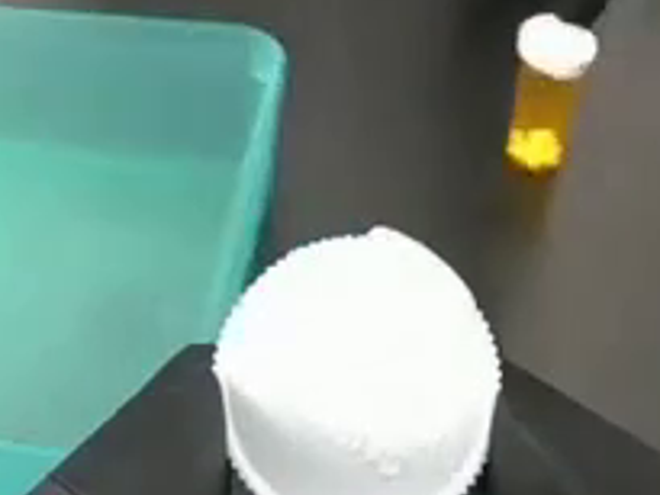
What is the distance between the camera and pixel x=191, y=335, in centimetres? Approximately 37.8 cm
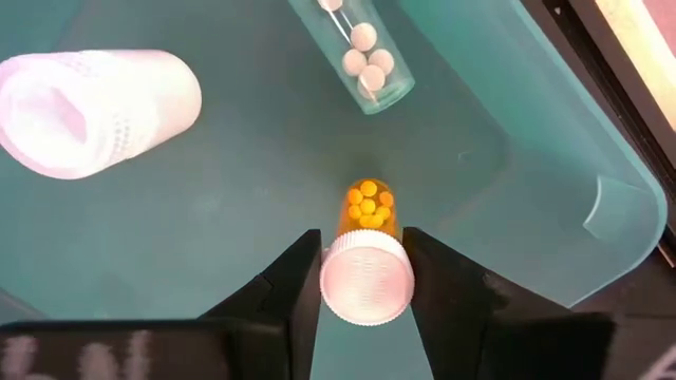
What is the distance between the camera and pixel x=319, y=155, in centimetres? Approximately 15.2 cm
